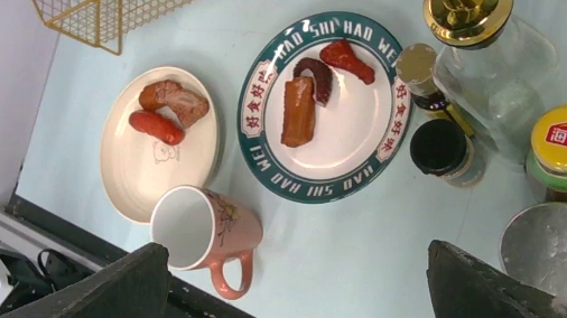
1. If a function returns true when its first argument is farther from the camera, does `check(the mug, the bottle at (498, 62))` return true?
yes
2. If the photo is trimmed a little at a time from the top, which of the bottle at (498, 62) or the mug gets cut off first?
the bottle
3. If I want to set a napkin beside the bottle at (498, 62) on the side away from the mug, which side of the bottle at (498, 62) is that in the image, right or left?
right
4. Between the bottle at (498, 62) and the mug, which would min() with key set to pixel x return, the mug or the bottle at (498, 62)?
the mug
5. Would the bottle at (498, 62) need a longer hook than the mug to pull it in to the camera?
no
